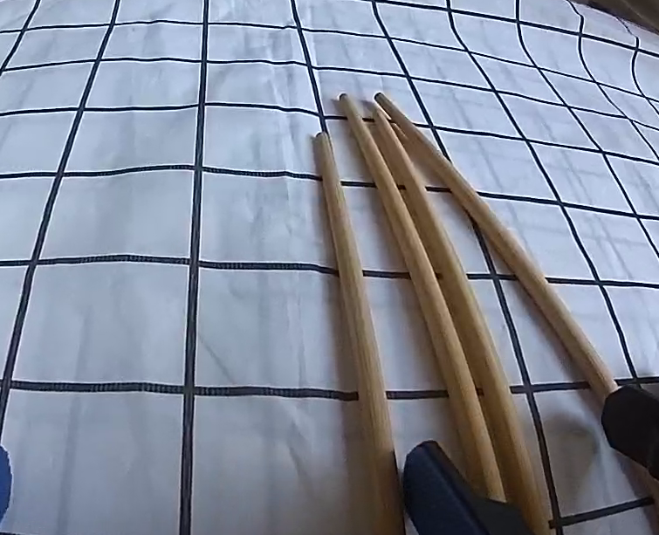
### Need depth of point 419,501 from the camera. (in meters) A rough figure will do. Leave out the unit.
0.10

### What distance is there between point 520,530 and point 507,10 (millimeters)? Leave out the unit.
303

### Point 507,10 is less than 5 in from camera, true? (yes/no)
No.

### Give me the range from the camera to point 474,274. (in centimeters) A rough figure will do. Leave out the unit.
17

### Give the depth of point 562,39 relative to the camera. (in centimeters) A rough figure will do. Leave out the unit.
30

